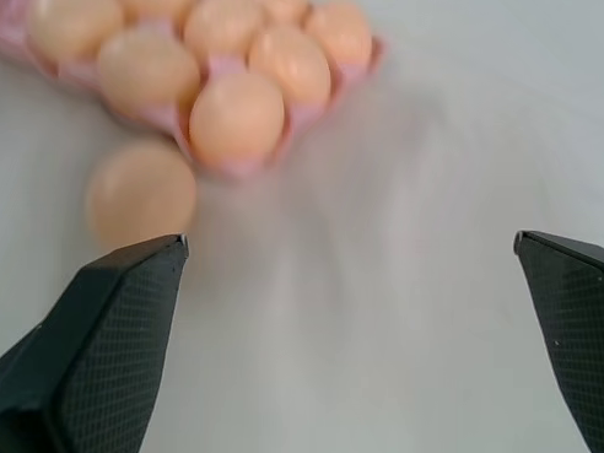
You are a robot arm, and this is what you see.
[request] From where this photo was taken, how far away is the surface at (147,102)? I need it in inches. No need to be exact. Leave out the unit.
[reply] 8
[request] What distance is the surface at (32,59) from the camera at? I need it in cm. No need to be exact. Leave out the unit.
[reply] 24
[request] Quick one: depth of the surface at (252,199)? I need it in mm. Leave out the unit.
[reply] 219
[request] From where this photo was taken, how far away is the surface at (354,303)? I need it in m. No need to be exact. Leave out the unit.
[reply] 0.18
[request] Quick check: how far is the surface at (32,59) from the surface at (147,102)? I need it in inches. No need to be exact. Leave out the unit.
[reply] 3
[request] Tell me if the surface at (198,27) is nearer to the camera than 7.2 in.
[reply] no
